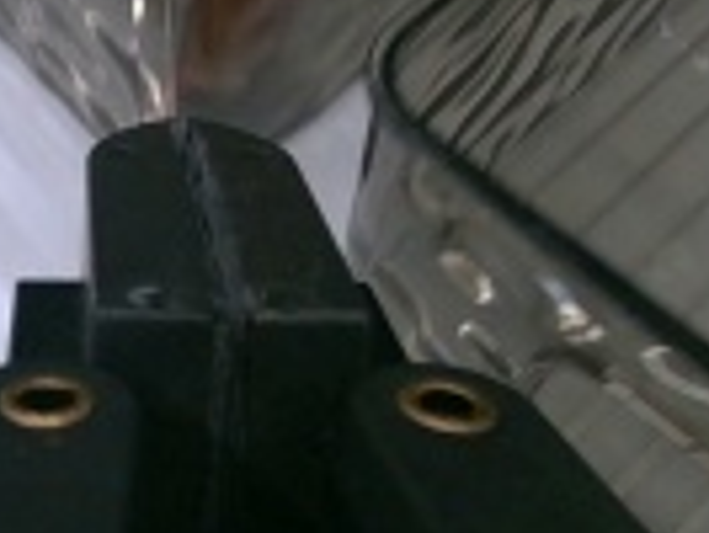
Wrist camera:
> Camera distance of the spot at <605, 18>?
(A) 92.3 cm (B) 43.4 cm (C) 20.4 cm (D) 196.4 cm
(C)
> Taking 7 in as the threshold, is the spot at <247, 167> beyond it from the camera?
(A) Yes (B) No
(B)
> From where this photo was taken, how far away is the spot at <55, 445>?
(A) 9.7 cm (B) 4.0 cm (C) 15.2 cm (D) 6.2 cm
(D)
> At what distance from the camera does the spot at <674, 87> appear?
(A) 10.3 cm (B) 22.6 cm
(B)
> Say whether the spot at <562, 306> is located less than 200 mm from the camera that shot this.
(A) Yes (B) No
(A)
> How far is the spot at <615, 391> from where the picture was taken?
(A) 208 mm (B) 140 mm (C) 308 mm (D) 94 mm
(B)
